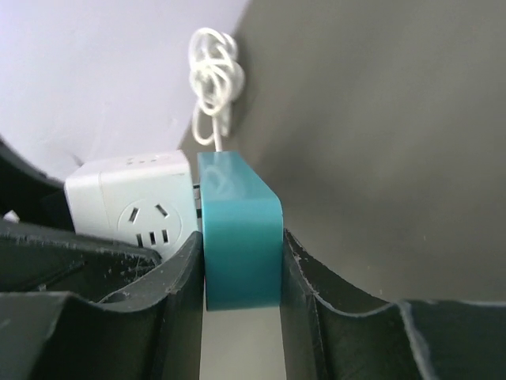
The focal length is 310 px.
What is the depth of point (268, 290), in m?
0.124
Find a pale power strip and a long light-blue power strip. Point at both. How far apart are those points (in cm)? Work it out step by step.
Pale power strip: pixel (134, 199), depth ≈ 15.1 cm
Long light-blue power strip: pixel (241, 210), depth ≈ 12.2 cm
Difference in the image plane ≈ 5.3 cm
Depth difference = 15.1 - 12.2 = 2.9 cm
Total distance = sqrt(difference in the image plane^2 + depth difference^2) = sqrt(5.3^2 + 2.9^2) = 6.0 cm
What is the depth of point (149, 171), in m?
0.153
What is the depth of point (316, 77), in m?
0.249
